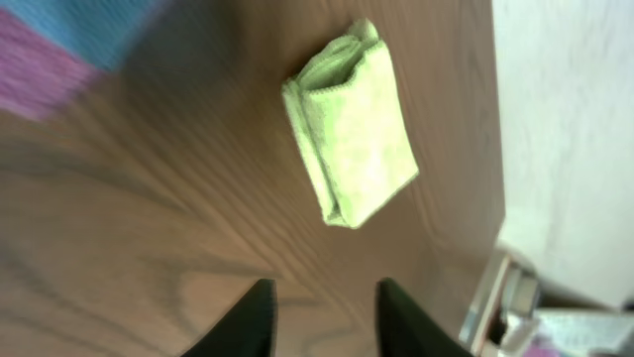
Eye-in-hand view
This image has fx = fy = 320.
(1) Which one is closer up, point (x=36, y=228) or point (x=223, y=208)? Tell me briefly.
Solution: Point (x=36, y=228), by the look of it.
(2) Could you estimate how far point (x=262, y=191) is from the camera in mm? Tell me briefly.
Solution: 242 millimetres, roughly.
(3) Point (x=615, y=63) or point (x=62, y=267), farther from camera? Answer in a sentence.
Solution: I think point (x=615, y=63).
